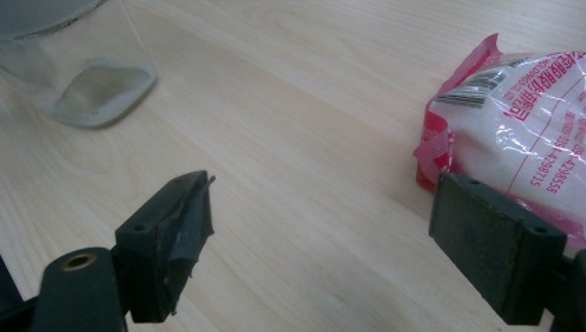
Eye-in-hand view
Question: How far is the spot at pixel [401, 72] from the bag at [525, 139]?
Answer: 0.119 m.

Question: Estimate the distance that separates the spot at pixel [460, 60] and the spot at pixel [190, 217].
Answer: 0.230 m.

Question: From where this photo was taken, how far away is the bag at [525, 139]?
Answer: 0.115 m.

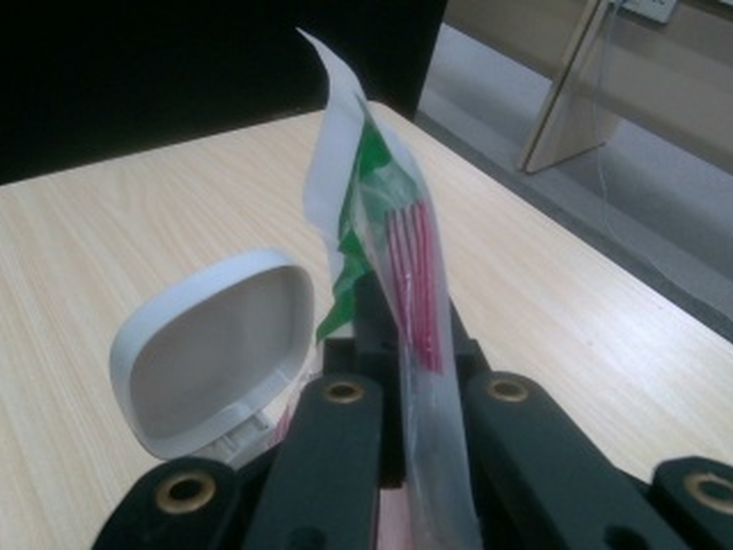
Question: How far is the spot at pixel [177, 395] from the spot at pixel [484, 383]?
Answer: 0.125 m.

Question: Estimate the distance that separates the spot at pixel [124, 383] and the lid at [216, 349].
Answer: 0.035 m.

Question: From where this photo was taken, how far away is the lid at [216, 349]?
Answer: 0.167 m.

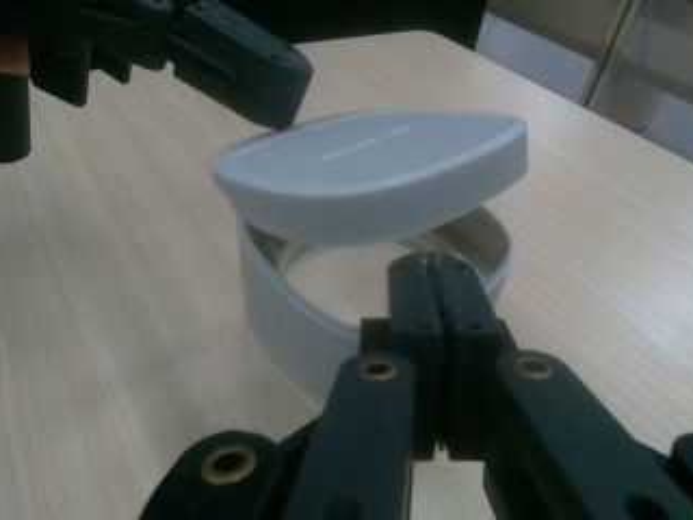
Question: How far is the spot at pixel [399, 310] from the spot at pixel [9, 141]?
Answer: 0.208 m.

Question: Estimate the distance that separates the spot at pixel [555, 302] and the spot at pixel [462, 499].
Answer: 0.134 m.

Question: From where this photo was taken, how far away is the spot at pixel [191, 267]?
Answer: 0.271 m.

